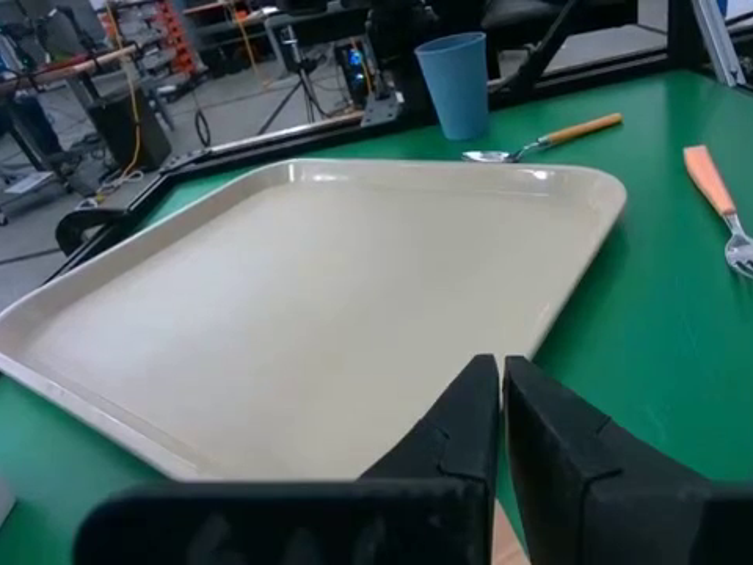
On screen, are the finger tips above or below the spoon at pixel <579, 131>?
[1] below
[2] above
1
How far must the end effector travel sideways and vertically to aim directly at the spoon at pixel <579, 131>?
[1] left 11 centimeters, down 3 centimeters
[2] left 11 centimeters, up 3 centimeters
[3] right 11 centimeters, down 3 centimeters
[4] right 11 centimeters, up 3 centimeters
4
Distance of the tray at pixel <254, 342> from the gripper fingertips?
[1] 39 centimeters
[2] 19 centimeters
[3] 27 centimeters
3
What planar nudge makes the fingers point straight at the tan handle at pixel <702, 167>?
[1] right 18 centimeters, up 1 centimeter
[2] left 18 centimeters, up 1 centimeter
1
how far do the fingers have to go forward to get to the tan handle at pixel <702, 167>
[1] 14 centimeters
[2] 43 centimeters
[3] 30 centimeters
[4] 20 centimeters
3
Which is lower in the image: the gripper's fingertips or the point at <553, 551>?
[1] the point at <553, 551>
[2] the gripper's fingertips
1
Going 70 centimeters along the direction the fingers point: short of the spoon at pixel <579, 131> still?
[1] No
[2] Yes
1
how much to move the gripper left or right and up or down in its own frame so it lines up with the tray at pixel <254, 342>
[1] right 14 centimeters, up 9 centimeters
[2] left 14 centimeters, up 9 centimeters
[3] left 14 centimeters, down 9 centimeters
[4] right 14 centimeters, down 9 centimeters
3
